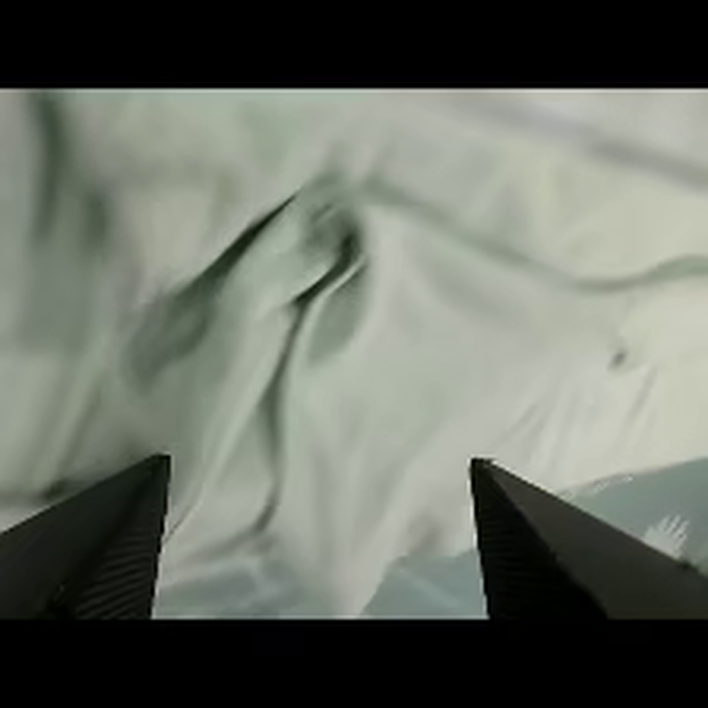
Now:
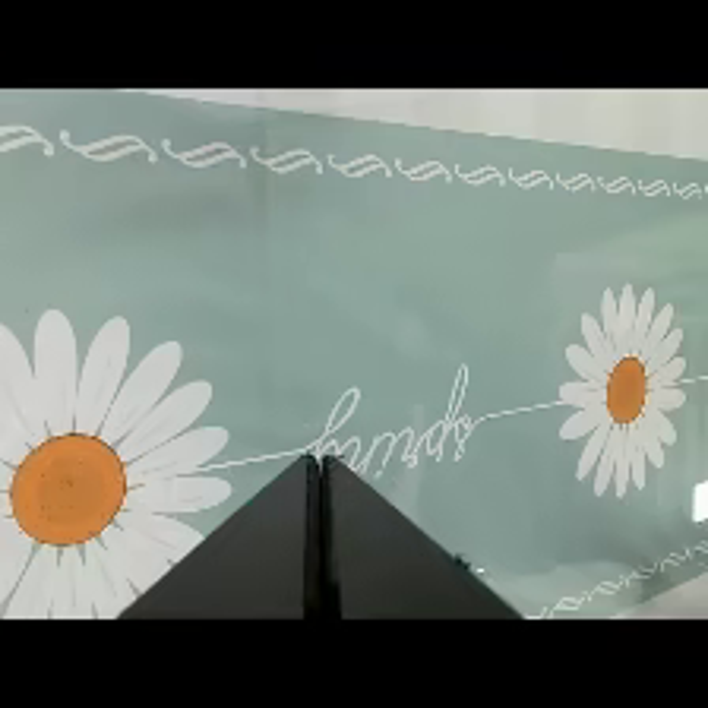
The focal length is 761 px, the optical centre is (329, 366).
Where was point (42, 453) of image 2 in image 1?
out of view
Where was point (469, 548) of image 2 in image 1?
out of view
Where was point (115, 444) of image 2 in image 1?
out of view
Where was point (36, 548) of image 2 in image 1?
out of view
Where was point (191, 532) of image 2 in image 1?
out of view
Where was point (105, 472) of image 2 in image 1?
out of view
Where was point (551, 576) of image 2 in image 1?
out of view
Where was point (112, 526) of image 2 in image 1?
out of view
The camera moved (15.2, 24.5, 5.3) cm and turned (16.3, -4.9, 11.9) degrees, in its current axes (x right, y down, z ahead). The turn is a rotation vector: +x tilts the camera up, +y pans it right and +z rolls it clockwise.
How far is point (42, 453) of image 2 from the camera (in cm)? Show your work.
Same point in image 1: out of view, so can't triangulate
Depth ≈ 24.7 cm
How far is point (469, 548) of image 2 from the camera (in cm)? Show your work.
Same point in image 1: out of view, so can't triangulate
Depth ≈ 36.6 cm
